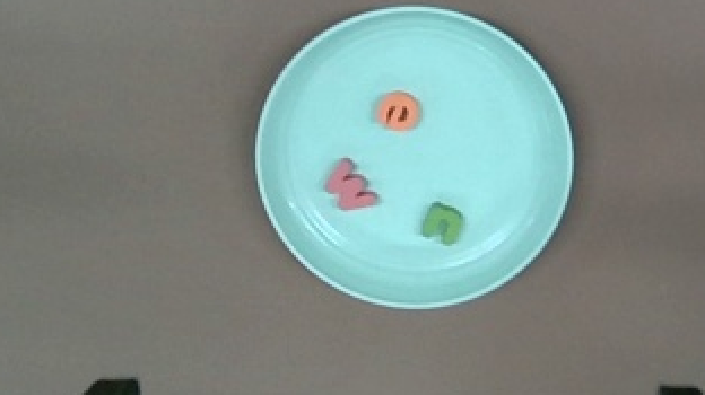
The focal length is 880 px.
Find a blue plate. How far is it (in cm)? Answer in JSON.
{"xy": [486, 152], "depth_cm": 56.4}
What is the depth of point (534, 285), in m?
0.589
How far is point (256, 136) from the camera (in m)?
0.569
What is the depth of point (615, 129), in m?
0.564
